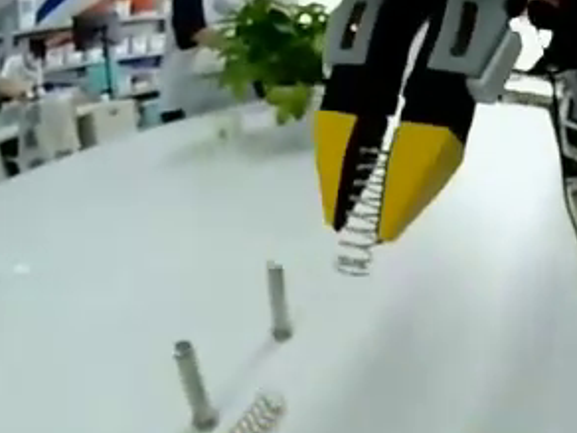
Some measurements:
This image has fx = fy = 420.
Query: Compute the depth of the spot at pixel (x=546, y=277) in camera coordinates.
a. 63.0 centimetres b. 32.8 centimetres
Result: b
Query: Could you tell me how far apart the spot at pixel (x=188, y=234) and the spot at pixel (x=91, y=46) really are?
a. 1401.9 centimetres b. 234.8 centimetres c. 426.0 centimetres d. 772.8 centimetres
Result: c
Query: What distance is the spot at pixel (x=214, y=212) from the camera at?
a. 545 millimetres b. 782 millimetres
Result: a
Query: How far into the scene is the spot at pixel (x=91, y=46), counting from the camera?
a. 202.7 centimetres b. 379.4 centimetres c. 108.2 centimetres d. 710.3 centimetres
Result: b
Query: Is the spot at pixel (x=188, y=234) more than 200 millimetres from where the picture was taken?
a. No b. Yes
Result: b
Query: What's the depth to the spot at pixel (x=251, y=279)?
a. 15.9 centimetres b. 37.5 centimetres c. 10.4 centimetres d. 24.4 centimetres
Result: b
